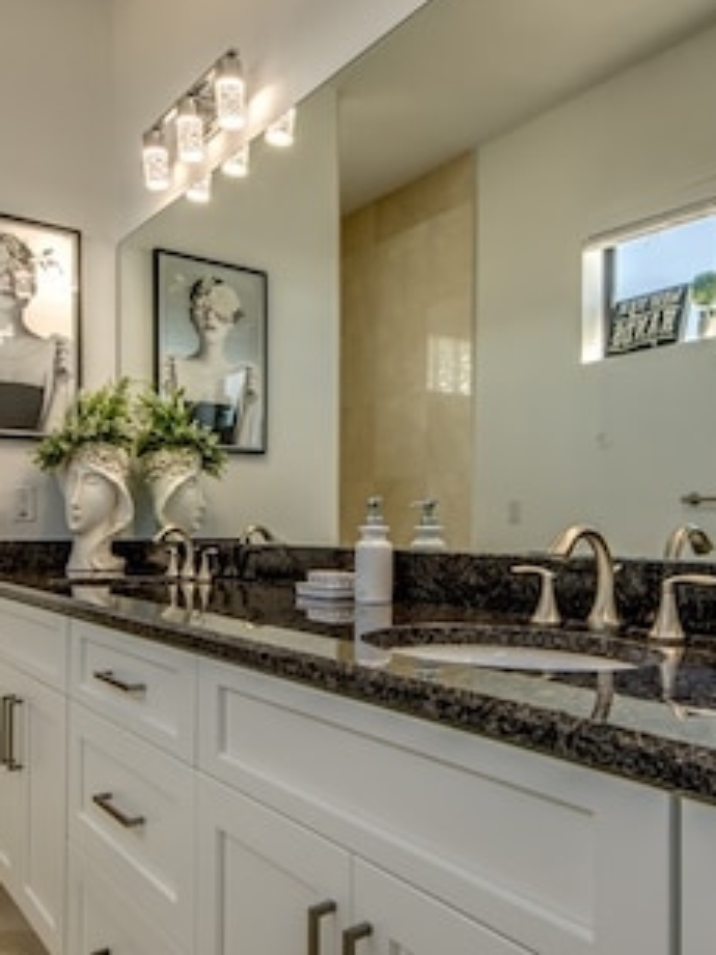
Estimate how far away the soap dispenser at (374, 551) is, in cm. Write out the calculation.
Edge pixels: (374, 496), (374, 606)
Real size ≈ 19.6 cm
Size in the image = 606 − 496 = 110 px
Focal length ≈ 830 px
Distance = focal length × real size / size in the image = 830 × 19.6 / 110 = 147.9 cm
